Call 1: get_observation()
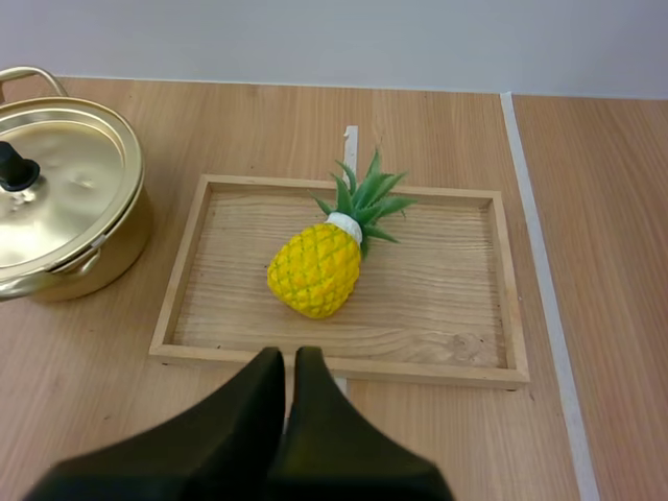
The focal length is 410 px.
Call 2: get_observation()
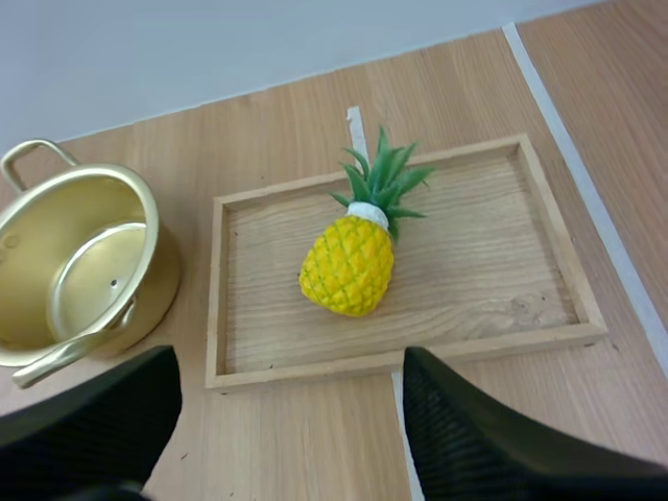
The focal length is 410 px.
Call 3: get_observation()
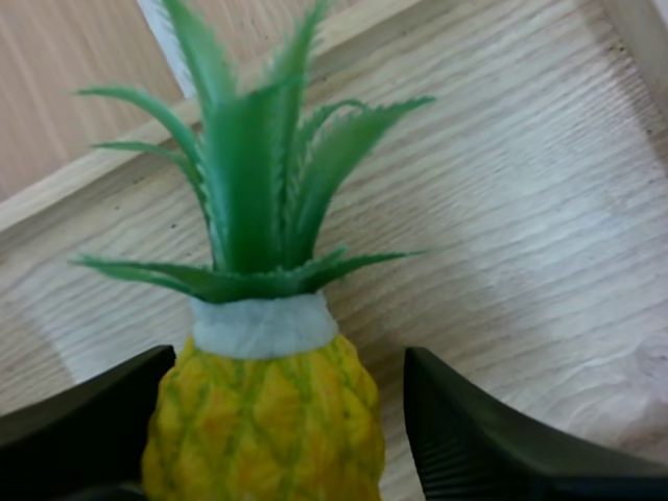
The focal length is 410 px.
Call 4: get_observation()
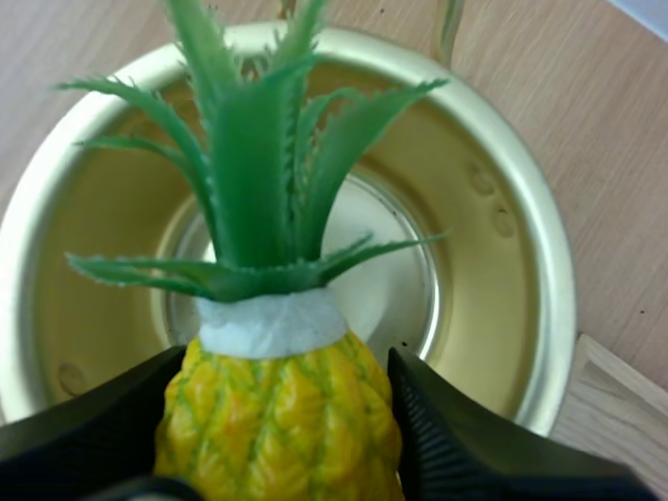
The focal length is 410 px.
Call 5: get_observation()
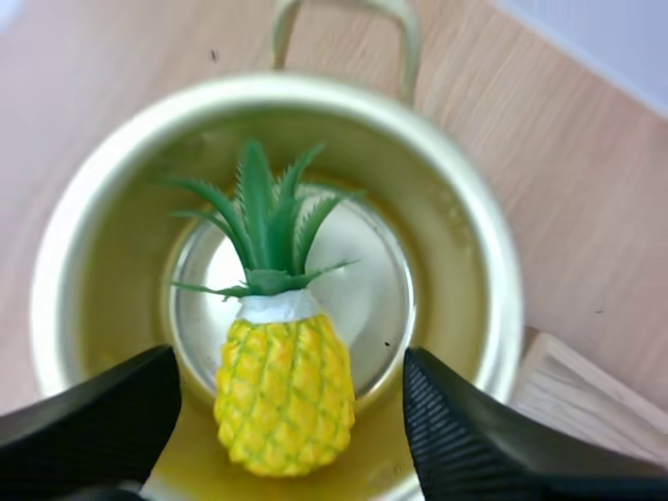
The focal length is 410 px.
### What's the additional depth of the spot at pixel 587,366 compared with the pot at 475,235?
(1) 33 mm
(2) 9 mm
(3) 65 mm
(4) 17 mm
(3)

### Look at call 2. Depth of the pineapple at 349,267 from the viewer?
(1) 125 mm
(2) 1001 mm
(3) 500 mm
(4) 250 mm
(4)

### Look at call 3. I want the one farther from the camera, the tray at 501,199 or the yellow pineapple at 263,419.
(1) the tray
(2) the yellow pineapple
(1)

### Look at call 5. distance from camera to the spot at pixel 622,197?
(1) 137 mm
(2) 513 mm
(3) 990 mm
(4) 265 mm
(4)

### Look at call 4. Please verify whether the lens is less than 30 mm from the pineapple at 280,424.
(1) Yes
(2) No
(2)

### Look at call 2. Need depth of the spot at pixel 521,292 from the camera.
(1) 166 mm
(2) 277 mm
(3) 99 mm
(2)

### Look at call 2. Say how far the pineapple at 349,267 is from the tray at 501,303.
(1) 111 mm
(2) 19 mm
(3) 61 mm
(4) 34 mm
(1)

